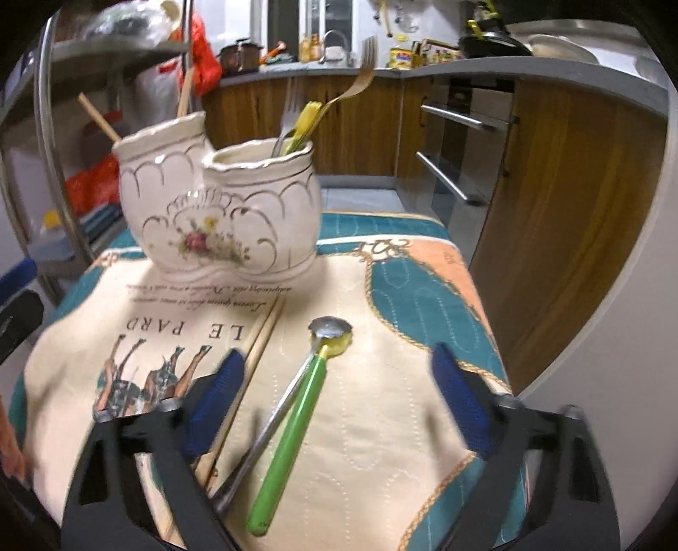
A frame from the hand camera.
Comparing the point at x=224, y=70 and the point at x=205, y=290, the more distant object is the point at x=224, y=70.
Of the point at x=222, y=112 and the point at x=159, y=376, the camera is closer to the point at x=159, y=376.
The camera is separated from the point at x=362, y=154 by 147 cm.
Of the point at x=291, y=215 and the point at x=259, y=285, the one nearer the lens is the point at x=291, y=215.
